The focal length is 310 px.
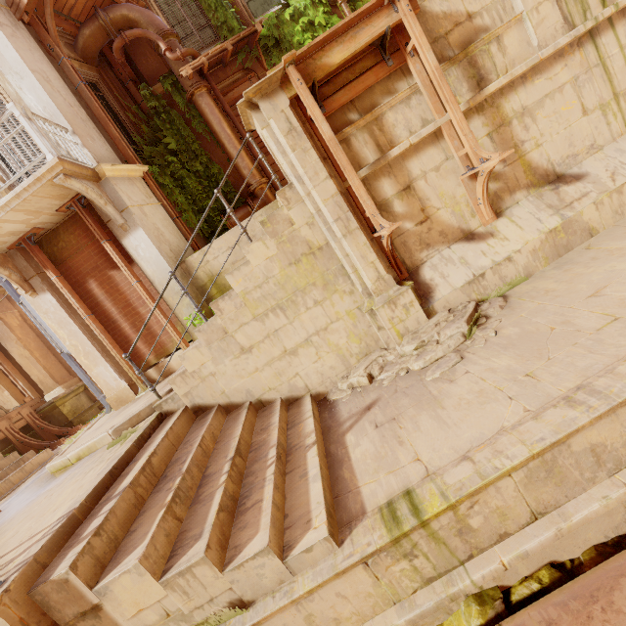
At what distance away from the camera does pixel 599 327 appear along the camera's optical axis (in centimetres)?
328

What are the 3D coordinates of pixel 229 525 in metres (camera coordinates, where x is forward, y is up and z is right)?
(3.10, -2.10, -0.83)

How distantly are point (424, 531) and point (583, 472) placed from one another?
4.66 feet

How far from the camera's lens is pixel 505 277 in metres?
5.07

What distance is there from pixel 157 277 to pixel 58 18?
21.8ft

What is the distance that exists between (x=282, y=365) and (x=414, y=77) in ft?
16.7

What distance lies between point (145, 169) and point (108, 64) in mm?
3969

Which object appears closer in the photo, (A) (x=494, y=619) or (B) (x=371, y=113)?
(A) (x=494, y=619)

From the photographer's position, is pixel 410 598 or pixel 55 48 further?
pixel 55 48

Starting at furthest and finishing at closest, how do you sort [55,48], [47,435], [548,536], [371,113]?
1. [47,435]
2. [55,48]
3. [371,113]
4. [548,536]

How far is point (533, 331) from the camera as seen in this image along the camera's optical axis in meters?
3.84

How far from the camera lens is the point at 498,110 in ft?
16.5

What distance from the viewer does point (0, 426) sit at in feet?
31.5

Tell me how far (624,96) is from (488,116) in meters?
2.30

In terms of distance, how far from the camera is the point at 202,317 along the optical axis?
17.4 ft

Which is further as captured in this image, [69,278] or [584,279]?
[69,278]

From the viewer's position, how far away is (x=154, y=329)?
309 inches

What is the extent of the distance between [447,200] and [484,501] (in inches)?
173

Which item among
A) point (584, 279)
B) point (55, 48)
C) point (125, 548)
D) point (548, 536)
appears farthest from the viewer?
point (55, 48)

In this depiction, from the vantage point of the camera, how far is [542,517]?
8.74ft

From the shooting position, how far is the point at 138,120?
8.93 metres

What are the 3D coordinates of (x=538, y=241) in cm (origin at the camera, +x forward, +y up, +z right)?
(501, 115, 361)

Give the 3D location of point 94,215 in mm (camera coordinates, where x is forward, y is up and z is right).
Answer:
(7273, 2262, -5080)
